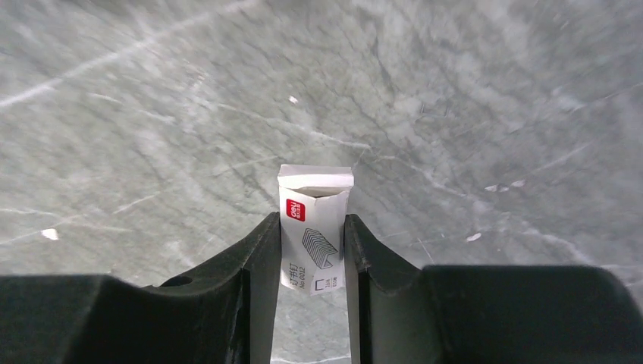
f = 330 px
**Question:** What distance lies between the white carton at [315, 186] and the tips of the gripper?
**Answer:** 29 millimeters.

